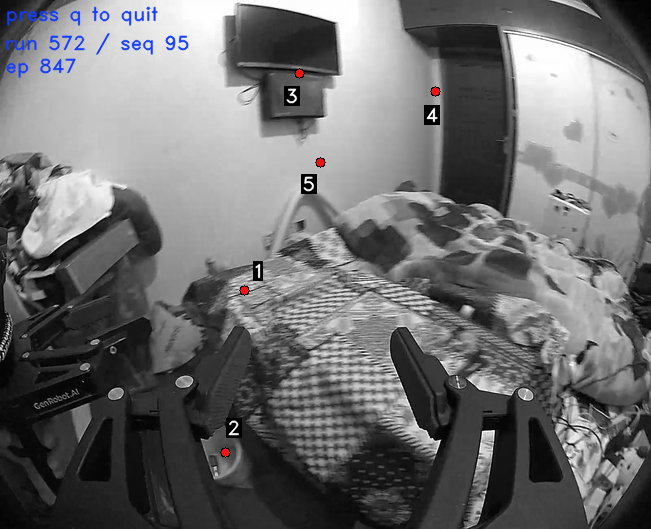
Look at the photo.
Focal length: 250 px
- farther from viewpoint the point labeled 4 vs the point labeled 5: the point labeled 4
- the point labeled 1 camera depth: 60.7 cm
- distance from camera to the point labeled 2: 62.9 cm
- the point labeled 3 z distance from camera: 109.2 cm
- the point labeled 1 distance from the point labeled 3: 125.4 cm
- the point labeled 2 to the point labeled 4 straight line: 344.8 cm
